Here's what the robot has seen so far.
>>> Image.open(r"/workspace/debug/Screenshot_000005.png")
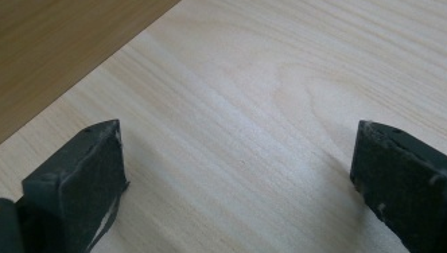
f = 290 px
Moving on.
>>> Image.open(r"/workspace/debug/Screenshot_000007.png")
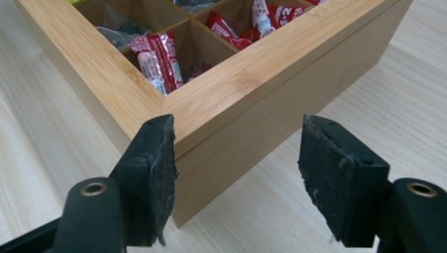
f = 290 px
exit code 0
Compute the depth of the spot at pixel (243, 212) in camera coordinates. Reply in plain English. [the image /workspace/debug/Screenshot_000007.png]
I'd estimate 0.190 m.
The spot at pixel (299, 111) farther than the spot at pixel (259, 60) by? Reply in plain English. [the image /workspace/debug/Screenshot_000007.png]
0.056 m behind.
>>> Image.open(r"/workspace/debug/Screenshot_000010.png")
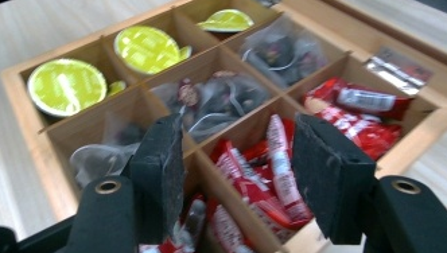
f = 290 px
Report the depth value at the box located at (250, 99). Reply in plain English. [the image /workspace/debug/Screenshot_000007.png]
Roughly 0.139 m.
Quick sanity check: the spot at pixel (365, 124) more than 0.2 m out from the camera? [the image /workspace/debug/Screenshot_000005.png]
no
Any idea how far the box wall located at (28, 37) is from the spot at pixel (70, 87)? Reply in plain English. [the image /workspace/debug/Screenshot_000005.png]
It's about 0.030 m.
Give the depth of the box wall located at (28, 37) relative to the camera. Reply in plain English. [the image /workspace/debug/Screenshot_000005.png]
The camera is 0.091 m from the box wall located at (28, 37).
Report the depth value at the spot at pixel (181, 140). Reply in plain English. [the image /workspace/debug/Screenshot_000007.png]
It's about 0.118 m away.
